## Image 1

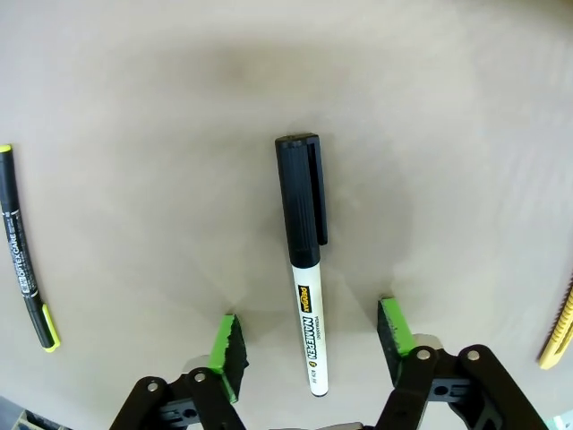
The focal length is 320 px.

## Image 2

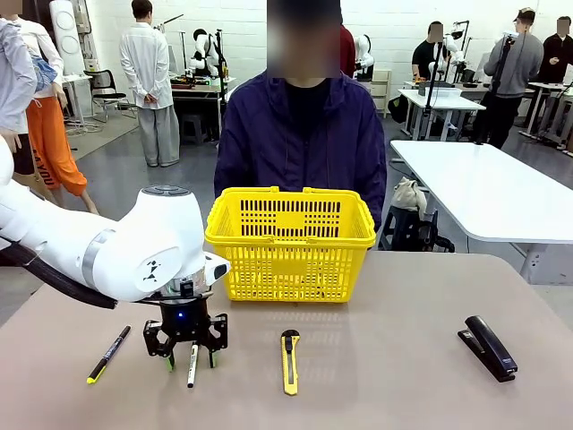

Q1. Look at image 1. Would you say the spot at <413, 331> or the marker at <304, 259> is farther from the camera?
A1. The spot at <413, 331>.

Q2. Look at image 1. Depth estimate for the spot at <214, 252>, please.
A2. 0.138 metres.

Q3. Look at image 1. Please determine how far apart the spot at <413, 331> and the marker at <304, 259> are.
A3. 0.078 metres.

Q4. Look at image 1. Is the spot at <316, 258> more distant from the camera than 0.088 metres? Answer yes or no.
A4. Yes.

